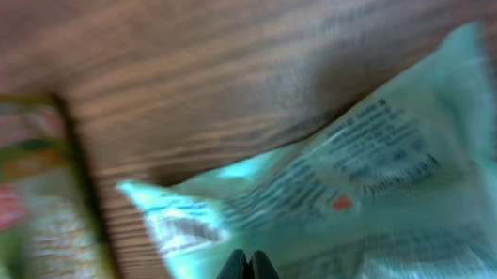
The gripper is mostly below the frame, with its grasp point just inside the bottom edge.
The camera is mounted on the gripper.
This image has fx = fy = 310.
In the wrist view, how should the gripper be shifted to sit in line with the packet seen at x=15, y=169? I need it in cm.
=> The lateral and vertical move bringing the gripper in line with the packet seen at x=15, y=169 is 8.9 cm to the left and 1.8 cm up.
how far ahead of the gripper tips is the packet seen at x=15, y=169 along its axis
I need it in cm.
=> For the fingertips to be even with the packet seen at x=15, y=169, the arm must advance 3.1 cm.
